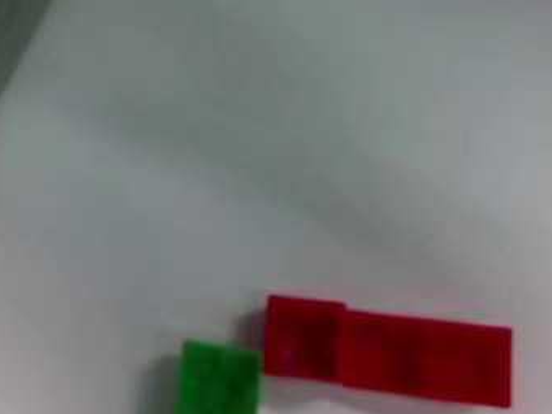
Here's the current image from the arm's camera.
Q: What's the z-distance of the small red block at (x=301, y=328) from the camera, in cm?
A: 19.9 cm
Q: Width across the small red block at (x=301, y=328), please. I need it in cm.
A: 1.5 cm
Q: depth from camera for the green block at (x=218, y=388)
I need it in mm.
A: 193 mm
